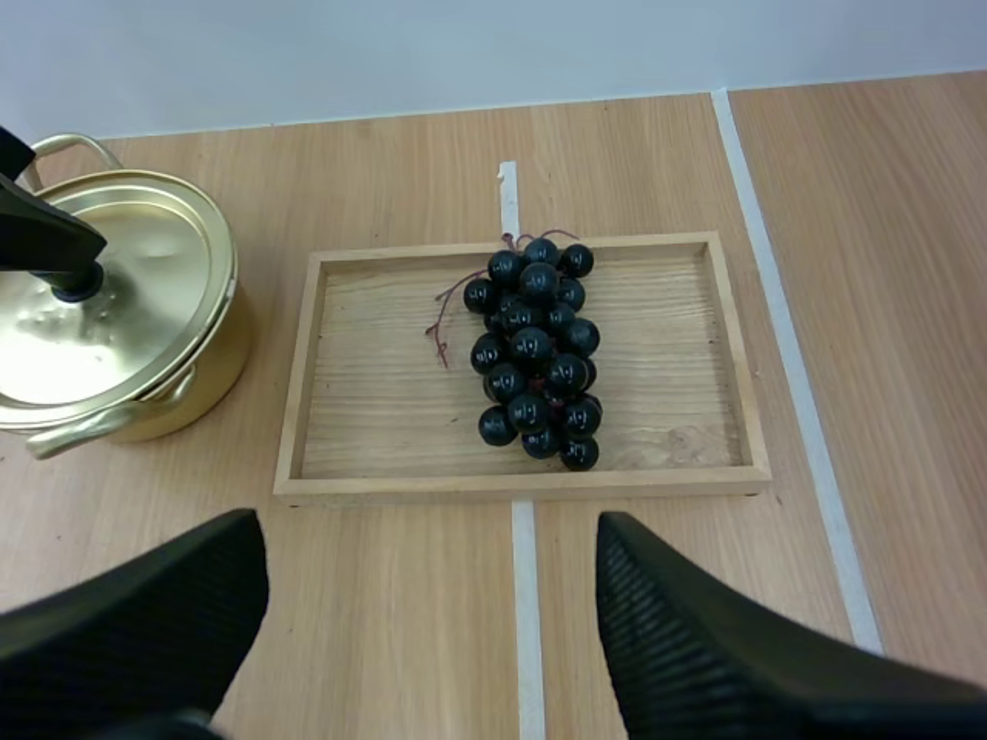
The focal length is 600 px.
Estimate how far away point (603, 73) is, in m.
0.44
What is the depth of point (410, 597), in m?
0.31
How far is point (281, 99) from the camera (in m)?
0.46
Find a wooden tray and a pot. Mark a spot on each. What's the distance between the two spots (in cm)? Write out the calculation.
Wooden tray: pixel (378, 417), depth ≈ 35.2 cm
Pot: pixel (125, 312), depth ≈ 31.8 cm
Offset in the image plane ≈ 14.2 cm
Depth offset = 35.2 - 31.8 = 3.4 cm
Straight-line distance = √(offset in the image plane² + depth offset²) = √(14.2² + 3.4²) = 14.6 cm
